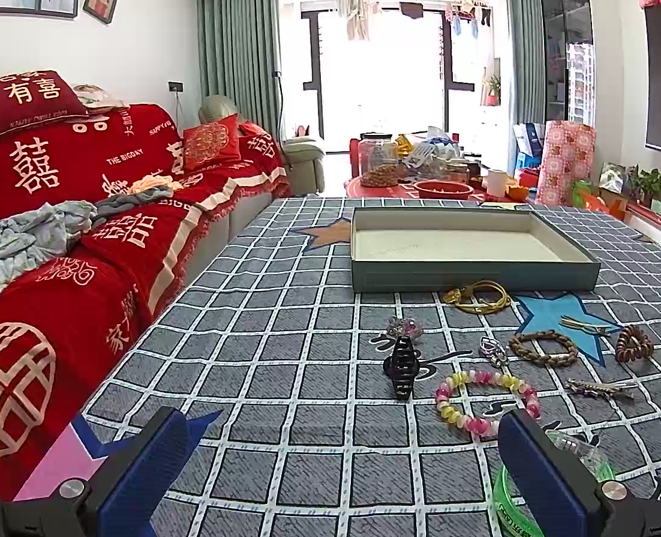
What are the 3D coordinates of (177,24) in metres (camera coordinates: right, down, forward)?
(-1.390, -2.253, 2.627)

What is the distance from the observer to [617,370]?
0.23 meters

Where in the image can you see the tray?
[469, 259]

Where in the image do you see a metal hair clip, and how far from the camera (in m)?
(600,387), 0.213 m

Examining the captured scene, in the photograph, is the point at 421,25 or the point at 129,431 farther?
the point at 421,25

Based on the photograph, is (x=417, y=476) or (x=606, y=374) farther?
(x=606, y=374)

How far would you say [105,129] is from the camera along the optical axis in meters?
1.58

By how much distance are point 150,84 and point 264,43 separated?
4.220 ft

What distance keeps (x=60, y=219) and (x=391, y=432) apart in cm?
112.1

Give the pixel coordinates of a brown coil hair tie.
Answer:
[633,345]

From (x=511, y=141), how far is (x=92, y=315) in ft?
12.16

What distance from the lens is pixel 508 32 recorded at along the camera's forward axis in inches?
111.62

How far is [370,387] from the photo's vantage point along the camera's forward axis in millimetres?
249

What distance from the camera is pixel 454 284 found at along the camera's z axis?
14.34 inches

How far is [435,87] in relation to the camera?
14.186 feet

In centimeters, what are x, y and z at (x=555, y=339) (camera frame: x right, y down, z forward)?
(19.8, 5.8, 27.9)

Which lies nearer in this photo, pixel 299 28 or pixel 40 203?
pixel 40 203

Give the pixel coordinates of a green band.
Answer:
(517,512)

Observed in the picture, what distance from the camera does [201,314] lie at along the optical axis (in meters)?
0.36

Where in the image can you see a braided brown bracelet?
(543, 348)

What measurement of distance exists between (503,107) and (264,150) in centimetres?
265.1

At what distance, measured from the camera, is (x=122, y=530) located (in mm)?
57

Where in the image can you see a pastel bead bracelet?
(484, 395)
